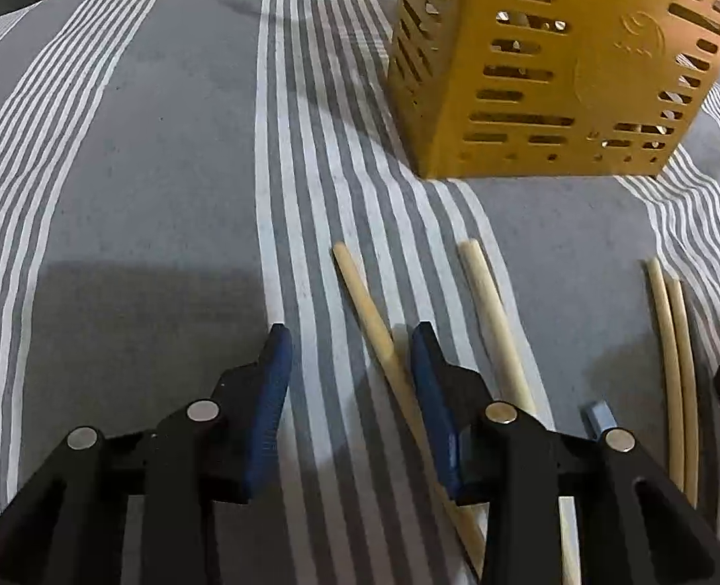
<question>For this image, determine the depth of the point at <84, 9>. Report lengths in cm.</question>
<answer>23.1</answer>
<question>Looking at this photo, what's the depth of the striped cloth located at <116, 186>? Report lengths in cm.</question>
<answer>14.7</answer>
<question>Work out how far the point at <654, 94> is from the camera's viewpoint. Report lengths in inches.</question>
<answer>5.1</answer>
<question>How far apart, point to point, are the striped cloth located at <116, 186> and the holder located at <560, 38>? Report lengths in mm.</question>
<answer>183</answer>
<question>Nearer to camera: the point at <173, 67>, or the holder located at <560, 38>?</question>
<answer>holder located at <560, 38></answer>
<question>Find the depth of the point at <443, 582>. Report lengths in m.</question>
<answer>0.094</answer>
